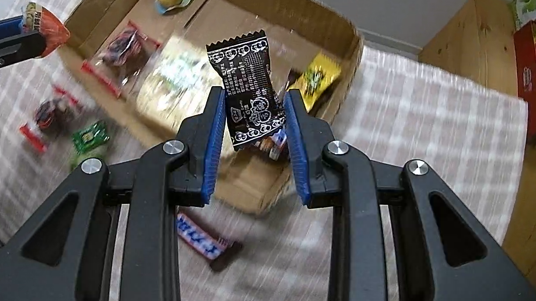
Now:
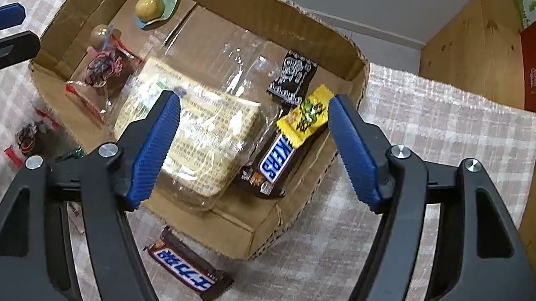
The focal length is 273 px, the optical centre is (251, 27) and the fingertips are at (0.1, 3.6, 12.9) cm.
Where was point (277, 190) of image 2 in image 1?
[285, 154]
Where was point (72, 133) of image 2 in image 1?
[90, 108]
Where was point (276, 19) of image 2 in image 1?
[284, 5]
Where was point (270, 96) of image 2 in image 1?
[278, 71]
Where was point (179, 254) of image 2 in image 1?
[192, 220]
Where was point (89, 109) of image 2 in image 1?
[106, 85]
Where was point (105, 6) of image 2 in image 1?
out of view
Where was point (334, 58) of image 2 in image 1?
[334, 38]
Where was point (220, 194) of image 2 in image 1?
[232, 159]
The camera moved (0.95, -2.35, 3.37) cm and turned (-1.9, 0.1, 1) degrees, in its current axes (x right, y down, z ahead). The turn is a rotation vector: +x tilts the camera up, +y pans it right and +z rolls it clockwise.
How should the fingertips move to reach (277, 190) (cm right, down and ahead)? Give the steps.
In image 1: (285, 154)
Lens distortion: too large to triangulate
Depth ~ 17.5 cm
Right of the camera ~ 1.9 cm
Down from the camera ~ 12.1 cm
From the fingertips = (right, down, depth) - fingertips = (1.9, 12.1, 17.5) - (0.1, 3.6, 12.9) = (1.8, 8.5, 4.6) cm
Between the fingers? no
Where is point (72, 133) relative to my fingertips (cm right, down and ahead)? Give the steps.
In image 1: (90, 108)
Lens distortion: too large to triangulate
Depth ~ 15.9 cm
Right of the camera ~ -13.4 cm
Down from the camera ~ 8.0 cm
From the fingertips = (right, down, depth) - fingertips = (-13.4, 8.0, 15.9) - (0.1, 3.6, 12.9) = (-13.5, 4.4, 3.0) cm
Between the fingers? no
